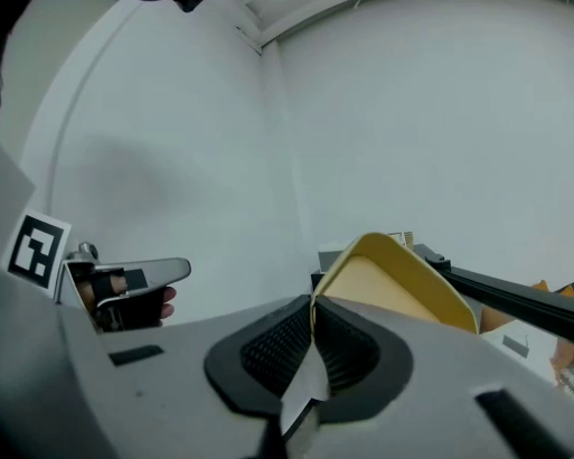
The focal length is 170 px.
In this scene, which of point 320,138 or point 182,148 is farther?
point 320,138

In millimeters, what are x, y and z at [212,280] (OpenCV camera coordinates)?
(-269, 182, 585)

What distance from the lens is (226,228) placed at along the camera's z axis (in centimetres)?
66.8

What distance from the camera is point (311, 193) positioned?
84.9cm

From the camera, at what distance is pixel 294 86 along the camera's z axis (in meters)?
0.87

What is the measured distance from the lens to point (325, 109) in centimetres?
77.7

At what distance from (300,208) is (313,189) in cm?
12.1

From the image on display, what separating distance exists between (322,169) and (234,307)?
0.74 m

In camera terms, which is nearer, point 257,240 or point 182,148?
point 182,148

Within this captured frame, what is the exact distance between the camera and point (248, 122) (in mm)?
832

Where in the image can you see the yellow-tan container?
[396,283]

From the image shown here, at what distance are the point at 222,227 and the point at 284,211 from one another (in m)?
0.35

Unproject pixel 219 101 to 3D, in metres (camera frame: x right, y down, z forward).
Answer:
(-0.347, -0.609, 0.679)

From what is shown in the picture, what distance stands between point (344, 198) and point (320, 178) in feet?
0.53

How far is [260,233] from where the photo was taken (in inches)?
31.86

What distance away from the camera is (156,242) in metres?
0.45

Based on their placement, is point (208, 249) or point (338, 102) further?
point (338, 102)

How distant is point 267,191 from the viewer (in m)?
0.89
